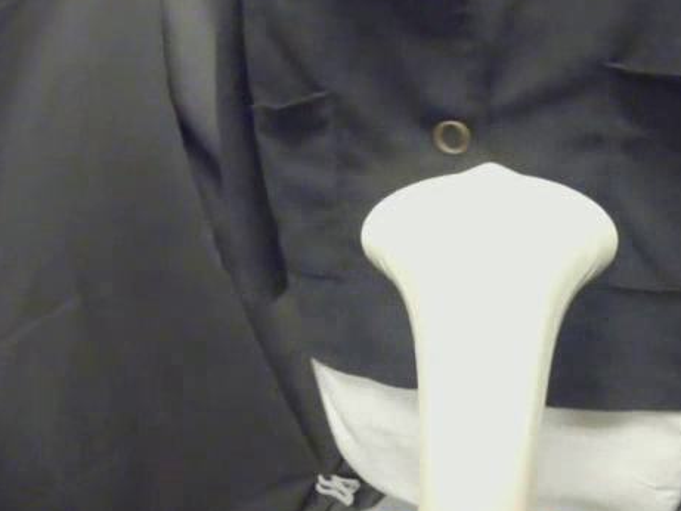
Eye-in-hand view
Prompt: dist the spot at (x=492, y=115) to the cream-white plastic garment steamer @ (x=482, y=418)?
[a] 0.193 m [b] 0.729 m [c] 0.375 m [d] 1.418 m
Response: [a]

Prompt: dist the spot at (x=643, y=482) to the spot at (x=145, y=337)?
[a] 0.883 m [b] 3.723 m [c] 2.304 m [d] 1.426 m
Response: [a]

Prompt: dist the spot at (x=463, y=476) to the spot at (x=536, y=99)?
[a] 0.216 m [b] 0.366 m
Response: [a]

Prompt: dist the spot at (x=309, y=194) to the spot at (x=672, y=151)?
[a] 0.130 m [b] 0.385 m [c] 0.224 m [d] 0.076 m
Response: [c]

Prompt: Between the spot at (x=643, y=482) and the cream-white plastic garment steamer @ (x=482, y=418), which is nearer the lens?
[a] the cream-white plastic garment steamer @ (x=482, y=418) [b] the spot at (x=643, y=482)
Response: [a]

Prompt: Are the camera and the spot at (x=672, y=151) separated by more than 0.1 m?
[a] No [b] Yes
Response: [b]

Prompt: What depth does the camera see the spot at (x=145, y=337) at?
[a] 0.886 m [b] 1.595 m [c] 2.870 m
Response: [a]

